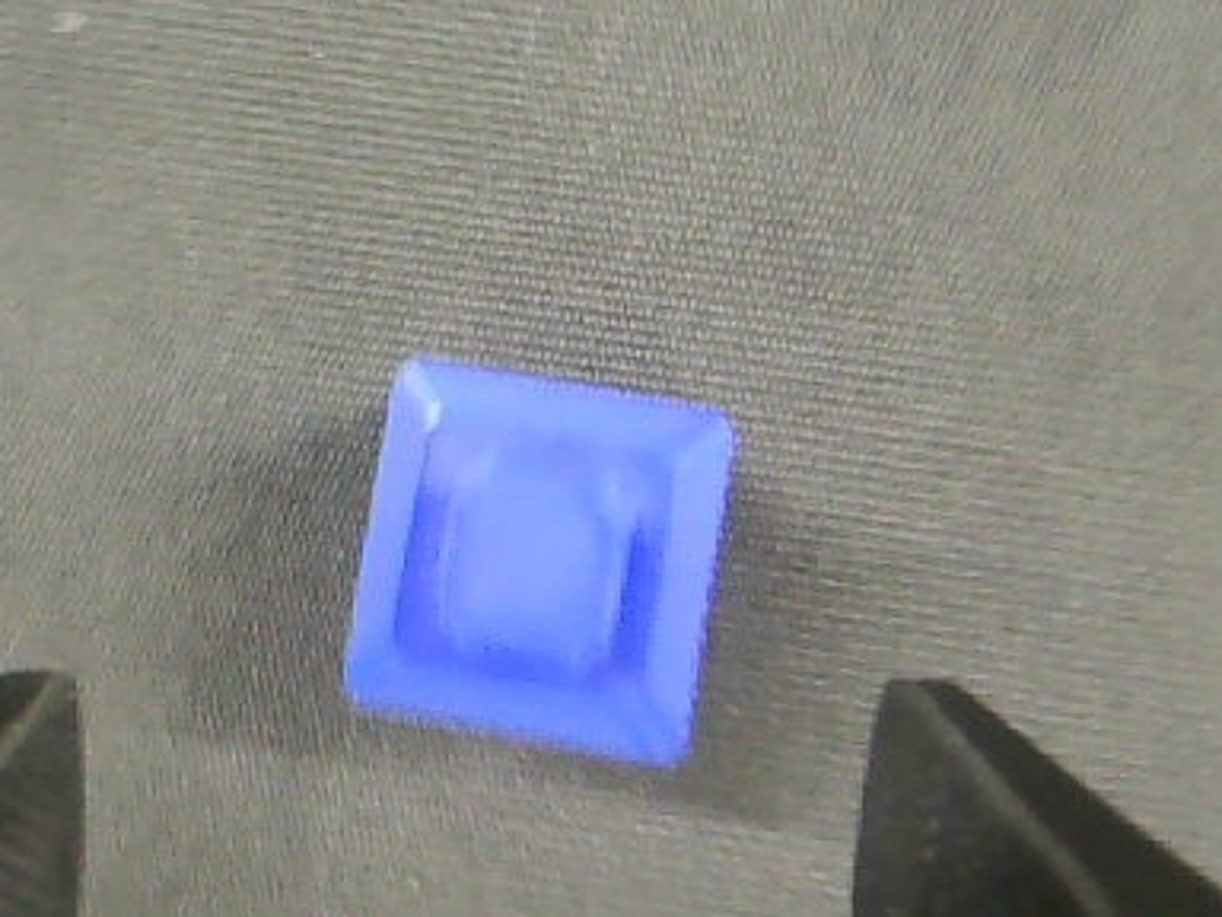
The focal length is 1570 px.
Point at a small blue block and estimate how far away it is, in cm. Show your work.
Position in the image: (542, 536)
Edge pixels: (511, 736), (570, 384)
Size in the image = √((570 − 511)² + (736 − 384)²) = 357 px
Actual size ≈ 4.7 cm
Distance = focal length × actual size / size in the image = 1570 × 4.7 / 357 = 20.7 cm
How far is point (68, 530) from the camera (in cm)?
28.3
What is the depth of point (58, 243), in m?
0.288
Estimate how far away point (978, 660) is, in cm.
27.1
